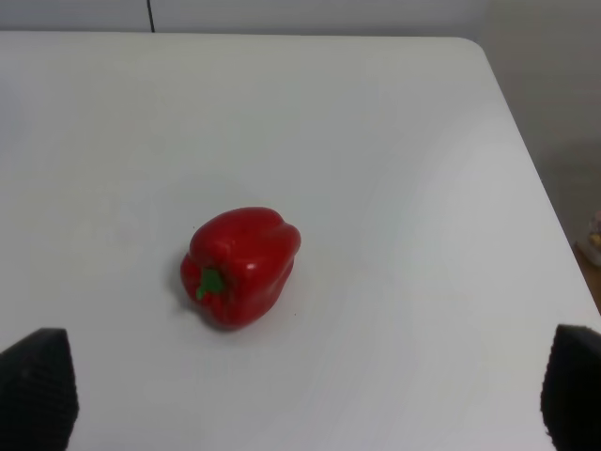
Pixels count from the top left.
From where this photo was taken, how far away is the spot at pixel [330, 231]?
Roughly 483mm

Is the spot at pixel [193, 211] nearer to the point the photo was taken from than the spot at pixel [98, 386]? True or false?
False

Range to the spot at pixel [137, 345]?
Roughly 403mm

